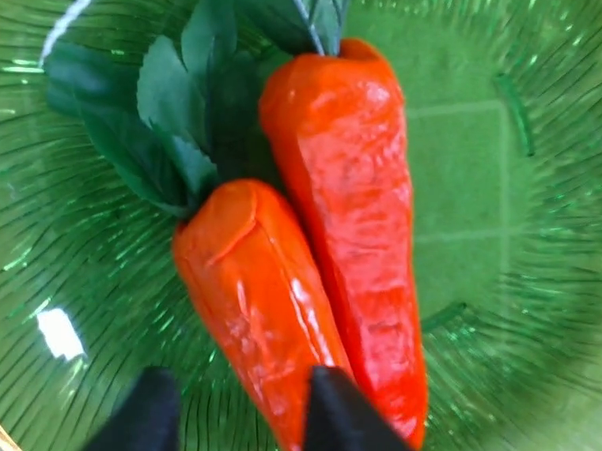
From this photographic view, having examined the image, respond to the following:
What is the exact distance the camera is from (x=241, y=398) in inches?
9.00

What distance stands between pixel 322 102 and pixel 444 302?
0.089 meters

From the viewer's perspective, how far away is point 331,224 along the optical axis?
18.6cm

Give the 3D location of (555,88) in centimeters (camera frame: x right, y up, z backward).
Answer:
(7.5, 4.1, -22.3)

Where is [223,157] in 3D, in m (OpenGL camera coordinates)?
(-0.022, 0.019, -0.200)

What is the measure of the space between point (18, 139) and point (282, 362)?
93 millimetres

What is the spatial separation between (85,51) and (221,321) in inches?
3.18

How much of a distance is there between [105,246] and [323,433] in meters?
0.133

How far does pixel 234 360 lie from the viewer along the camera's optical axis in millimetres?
187

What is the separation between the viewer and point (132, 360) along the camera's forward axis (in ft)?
0.725

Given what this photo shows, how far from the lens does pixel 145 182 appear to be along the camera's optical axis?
0.192 metres

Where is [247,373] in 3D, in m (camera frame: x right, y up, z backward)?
(-0.014, -0.039, -0.186)

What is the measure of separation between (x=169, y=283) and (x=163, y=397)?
0.123 meters

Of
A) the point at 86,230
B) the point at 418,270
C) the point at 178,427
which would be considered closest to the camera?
the point at 178,427

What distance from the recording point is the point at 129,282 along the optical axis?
0.712 feet

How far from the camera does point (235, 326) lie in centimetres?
18.2

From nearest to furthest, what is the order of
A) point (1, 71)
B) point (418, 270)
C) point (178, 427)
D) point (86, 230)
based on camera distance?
point (178, 427)
point (1, 71)
point (86, 230)
point (418, 270)

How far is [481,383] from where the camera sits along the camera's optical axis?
0.239 meters

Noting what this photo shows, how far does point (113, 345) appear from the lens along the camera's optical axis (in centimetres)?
21.8

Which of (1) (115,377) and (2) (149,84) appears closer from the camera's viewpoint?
(2) (149,84)

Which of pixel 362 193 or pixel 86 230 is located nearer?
pixel 362 193

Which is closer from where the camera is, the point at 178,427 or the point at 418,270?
the point at 178,427

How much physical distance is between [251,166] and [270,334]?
0.050m
